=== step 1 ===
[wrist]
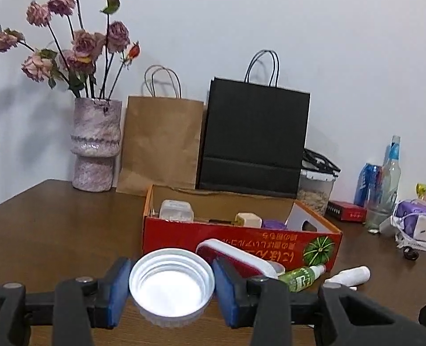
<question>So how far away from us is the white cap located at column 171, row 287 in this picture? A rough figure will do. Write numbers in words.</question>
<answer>one hundred thirty-three millimetres</answer>
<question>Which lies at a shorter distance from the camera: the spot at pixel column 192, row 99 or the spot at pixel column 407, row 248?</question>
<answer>the spot at pixel column 407, row 248</answer>
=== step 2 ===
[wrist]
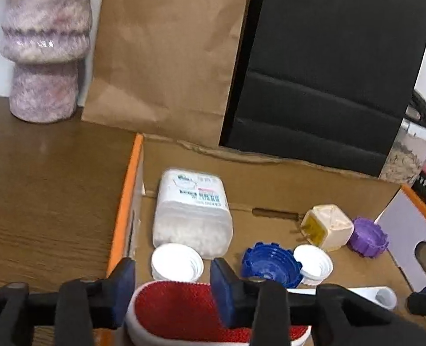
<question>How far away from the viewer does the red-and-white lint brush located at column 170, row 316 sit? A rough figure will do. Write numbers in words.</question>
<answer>one hundred ninety-five millimetres</answer>
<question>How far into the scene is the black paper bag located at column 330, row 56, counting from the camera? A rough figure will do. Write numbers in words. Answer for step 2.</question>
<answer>three hundred ninety-nine millimetres</answer>
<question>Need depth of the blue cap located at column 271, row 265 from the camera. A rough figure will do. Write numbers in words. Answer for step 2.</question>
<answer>two hundred seventy-one millimetres</answer>
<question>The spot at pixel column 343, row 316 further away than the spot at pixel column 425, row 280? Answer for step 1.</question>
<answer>no</answer>
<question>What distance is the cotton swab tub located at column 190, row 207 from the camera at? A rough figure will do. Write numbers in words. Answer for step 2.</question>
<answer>two hundred seventy-seven millimetres</answer>
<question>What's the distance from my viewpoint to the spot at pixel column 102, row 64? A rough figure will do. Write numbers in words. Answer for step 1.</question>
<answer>eight hundred thirty-nine millimetres</answer>
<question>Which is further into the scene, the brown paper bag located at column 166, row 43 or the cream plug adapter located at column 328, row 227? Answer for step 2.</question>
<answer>the brown paper bag</answer>
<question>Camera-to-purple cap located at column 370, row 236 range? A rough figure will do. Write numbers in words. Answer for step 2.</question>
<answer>three hundred forty-four millimetres</answer>
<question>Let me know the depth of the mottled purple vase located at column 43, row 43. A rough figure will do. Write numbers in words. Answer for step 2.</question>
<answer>three hundred sixty-two millimetres</answer>
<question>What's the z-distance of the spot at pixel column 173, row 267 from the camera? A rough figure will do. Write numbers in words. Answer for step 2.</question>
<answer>two hundred forty-five millimetres</answer>
